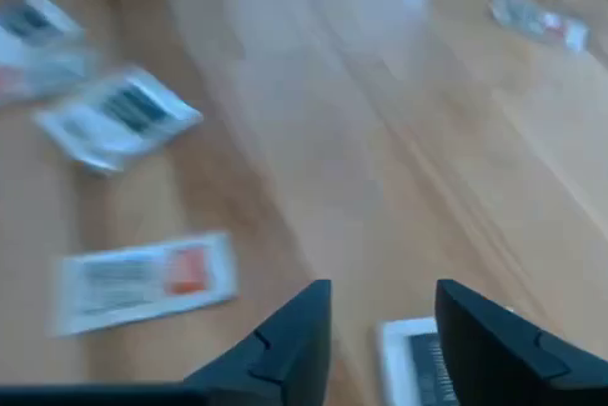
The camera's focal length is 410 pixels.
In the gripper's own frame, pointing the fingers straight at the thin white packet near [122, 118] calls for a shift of 126 mm to the left and 35 mm up.
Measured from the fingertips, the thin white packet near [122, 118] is 172 mm away.
